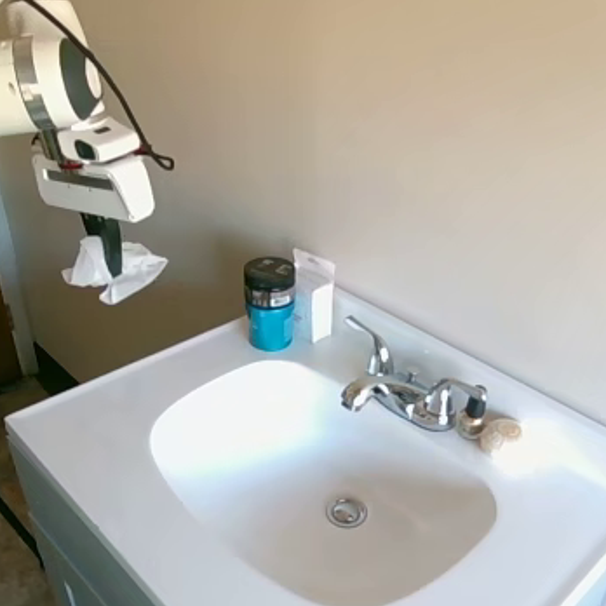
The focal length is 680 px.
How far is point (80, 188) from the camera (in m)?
0.881
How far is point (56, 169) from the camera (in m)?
0.897
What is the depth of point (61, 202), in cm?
92.3
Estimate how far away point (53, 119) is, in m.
0.731
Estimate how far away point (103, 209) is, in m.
0.874
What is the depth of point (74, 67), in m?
0.712
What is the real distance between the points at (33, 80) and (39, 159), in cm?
21.8
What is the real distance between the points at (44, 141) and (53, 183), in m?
0.090
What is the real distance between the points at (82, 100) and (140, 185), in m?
0.132
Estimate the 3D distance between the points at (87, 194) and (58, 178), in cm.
6.2
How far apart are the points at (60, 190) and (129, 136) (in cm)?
14.8
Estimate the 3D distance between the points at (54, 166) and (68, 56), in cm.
21.0
